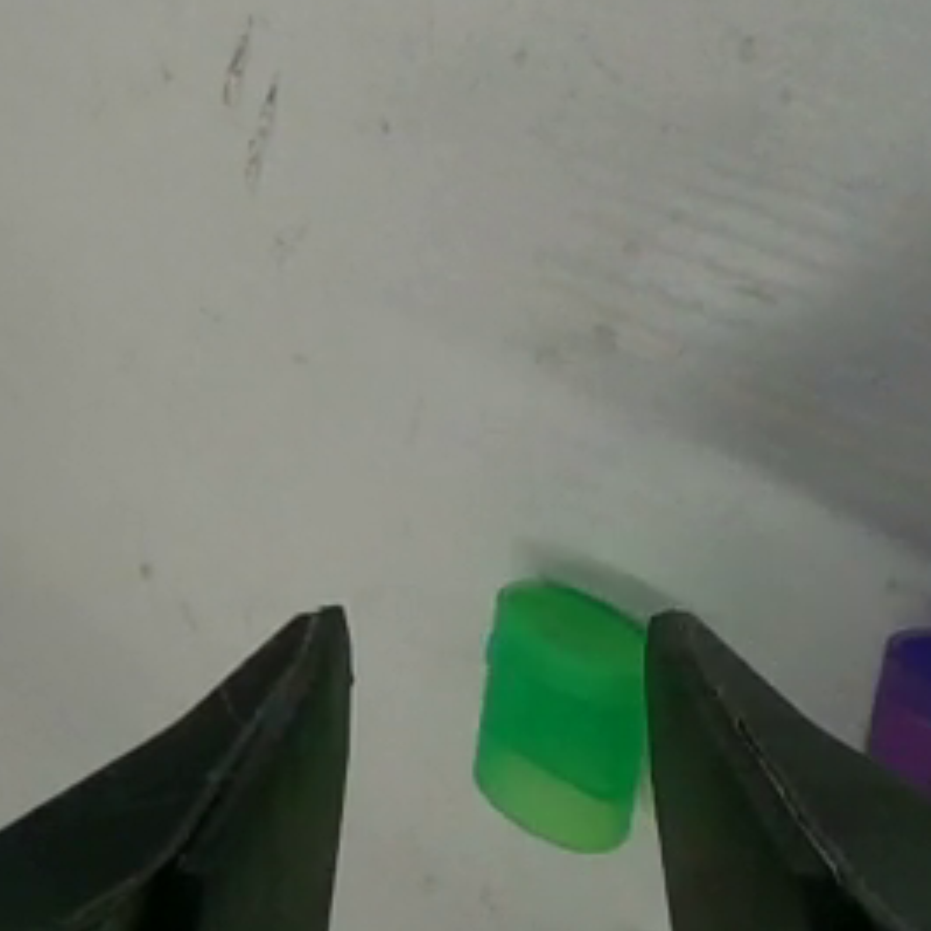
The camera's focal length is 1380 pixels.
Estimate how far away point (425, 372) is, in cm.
20.5
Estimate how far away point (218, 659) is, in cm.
25.2
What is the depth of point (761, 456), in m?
0.176
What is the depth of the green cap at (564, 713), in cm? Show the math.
Actual size ≈ 3.6 cm
Edges: (549, 839), (580, 592)
Size in the image = √((580 − 549)² + (839 − 592)²) = 249 px
Depth = focal length × actual size ÷ size in the image = 1380 × 3.6 ÷ 249 = 20.0 cm
